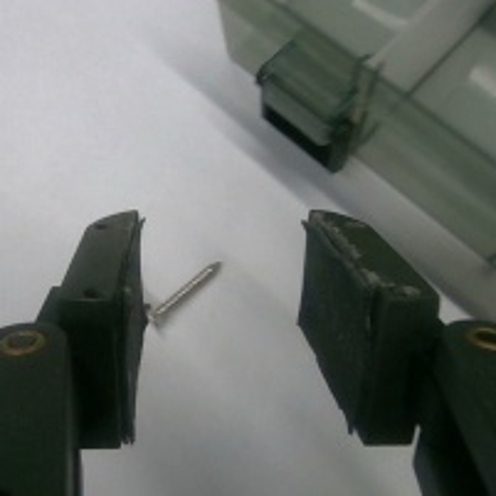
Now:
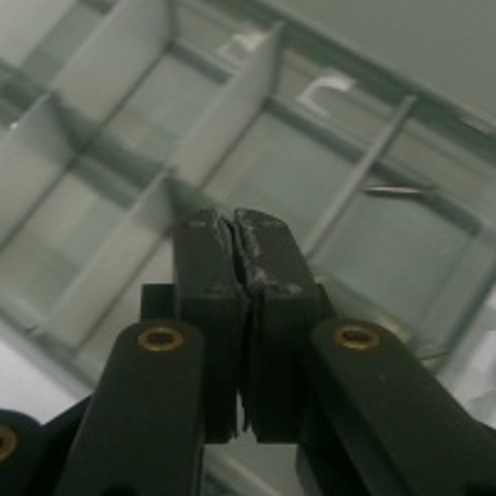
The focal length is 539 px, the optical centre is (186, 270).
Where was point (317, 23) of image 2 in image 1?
out of view
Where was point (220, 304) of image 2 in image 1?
on the gripper
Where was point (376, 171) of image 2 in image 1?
out of view
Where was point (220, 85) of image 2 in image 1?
out of view
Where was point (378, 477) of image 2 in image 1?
on the gripper
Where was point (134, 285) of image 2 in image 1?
out of view
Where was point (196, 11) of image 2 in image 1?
out of view
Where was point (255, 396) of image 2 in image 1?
on the gripper
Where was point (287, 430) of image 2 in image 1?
on the gripper
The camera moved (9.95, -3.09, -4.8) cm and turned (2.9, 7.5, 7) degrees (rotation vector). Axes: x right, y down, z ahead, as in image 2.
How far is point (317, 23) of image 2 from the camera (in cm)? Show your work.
Same point in image 1: out of view, so can't triangulate
Depth ≈ 21.3 cm
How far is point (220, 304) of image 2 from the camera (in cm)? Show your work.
Same point in image 1: it moves with the camera, so can't triangulate
Depth ≈ 7.9 cm
